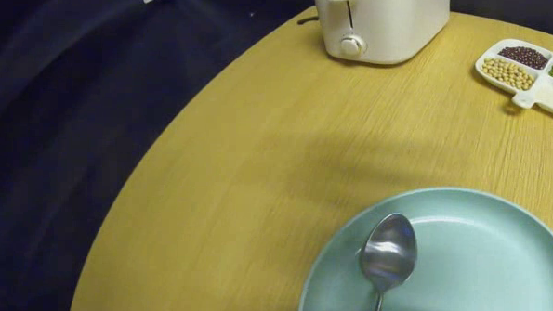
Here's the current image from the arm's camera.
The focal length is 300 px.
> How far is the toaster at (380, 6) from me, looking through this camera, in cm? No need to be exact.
30cm.
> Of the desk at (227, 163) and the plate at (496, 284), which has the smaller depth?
The plate.
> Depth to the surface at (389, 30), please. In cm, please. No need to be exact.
32cm.
